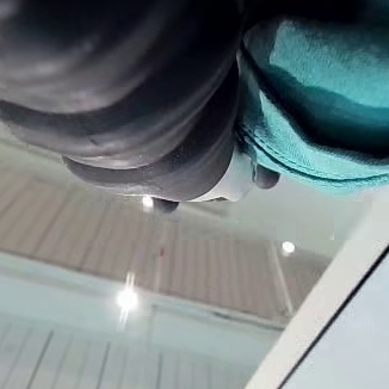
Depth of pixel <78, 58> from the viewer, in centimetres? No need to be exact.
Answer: about 5 centimetres
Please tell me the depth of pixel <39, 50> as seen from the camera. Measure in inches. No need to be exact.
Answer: about 2 inches
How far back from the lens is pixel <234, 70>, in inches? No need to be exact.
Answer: about 3 inches
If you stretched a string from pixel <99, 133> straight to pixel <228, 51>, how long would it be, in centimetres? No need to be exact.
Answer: about 3 centimetres
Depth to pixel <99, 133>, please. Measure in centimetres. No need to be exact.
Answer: about 6 centimetres
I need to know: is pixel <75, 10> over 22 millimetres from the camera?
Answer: yep
